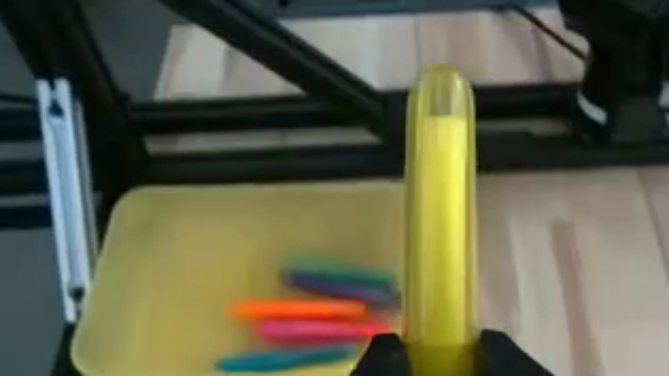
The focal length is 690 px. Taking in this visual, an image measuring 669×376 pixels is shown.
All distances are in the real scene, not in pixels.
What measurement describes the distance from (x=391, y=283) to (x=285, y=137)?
156 millimetres

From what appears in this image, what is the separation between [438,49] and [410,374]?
52.8 cm

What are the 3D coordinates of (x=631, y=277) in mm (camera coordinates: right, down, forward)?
(194, 58, 433)

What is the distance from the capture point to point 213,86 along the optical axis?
0.588 metres

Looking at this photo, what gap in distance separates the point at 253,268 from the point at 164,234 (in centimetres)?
6.2

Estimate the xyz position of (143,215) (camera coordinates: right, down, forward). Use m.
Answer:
(-0.118, 0.018, 0.440)

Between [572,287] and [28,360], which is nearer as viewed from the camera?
[572,287]

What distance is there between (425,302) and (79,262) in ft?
1.290

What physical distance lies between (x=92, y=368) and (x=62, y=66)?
0.619ft

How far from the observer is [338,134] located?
53.3 centimetres

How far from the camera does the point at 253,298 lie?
451 millimetres

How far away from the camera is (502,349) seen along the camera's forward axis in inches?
3.85

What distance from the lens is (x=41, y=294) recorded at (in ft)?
4.950

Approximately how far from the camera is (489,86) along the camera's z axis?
53.5cm

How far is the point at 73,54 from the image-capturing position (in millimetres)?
436

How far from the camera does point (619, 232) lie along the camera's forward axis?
0.457 m

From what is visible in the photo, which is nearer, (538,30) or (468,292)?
(468,292)

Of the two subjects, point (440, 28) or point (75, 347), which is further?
point (440, 28)

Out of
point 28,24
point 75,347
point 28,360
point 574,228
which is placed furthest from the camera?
point 28,360

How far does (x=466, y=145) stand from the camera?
0.102 m

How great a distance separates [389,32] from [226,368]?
0.334 metres

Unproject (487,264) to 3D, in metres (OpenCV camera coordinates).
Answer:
(0.102, 0.051, 0.452)

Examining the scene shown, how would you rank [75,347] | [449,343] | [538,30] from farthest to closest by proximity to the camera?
1. [538,30]
2. [75,347]
3. [449,343]
